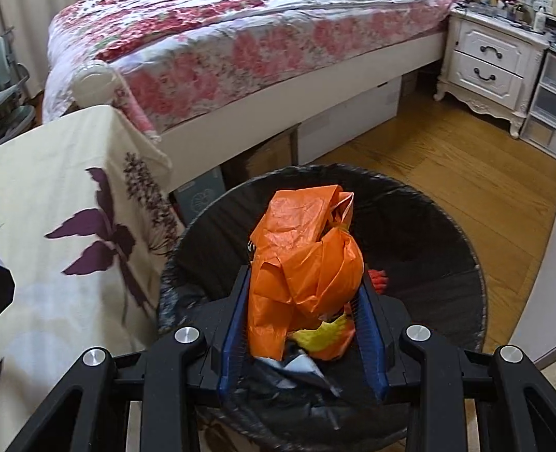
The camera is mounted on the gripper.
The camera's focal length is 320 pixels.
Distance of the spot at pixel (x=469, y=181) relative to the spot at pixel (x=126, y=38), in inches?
~49.4 inches
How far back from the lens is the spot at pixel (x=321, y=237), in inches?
~4.2 inches
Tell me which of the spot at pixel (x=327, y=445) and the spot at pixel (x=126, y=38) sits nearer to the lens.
the spot at pixel (x=327, y=445)
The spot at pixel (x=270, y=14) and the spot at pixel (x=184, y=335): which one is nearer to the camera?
the spot at pixel (x=184, y=335)
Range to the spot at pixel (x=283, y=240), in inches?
~4.2 inches
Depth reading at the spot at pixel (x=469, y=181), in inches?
~43.3 inches
